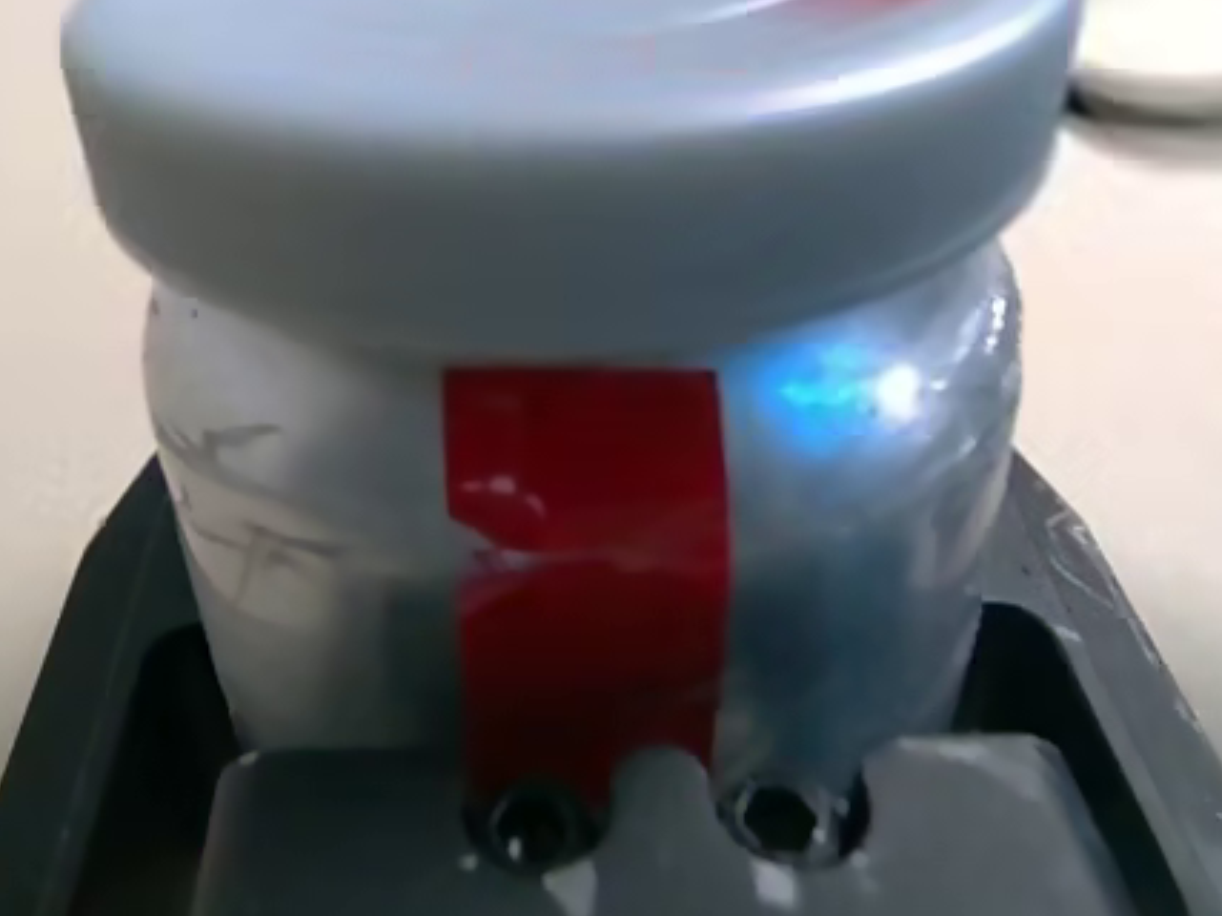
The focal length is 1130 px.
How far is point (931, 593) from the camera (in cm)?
7.1
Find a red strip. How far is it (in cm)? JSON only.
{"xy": [588, 542], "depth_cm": 6.2}
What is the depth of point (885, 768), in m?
0.061
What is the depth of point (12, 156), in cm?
36.4
